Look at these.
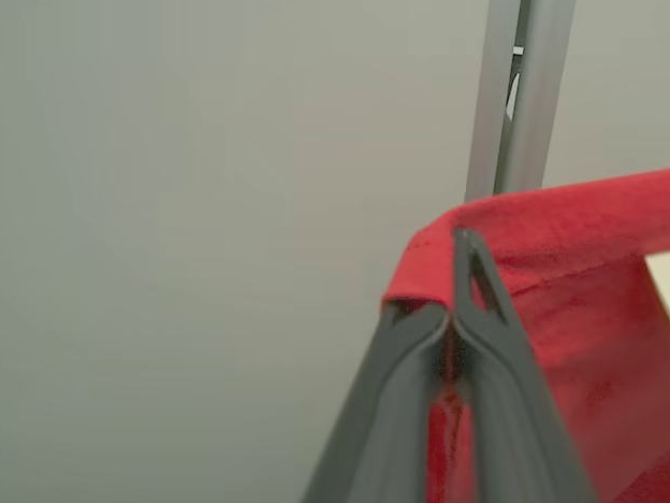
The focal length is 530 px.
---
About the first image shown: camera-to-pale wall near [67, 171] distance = 41.2 centimetres
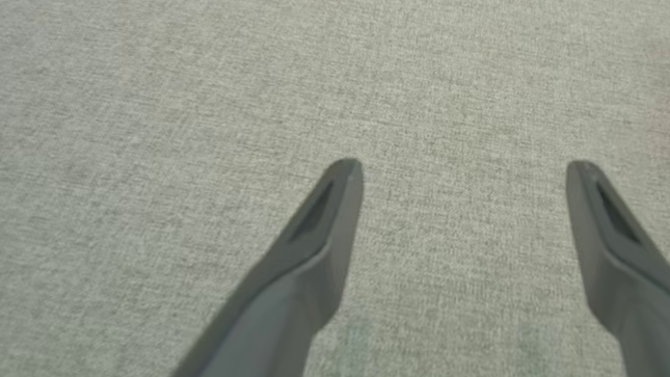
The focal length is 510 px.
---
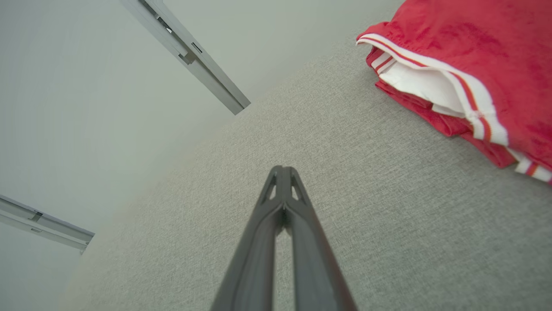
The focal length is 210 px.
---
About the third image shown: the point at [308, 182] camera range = 20.1 centimetres
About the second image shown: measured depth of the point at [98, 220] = 16.6 centimetres
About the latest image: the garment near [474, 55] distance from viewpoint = 14.1 centimetres
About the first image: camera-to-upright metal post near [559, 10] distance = 40.9 centimetres
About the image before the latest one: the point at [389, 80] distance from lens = 19.7 centimetres
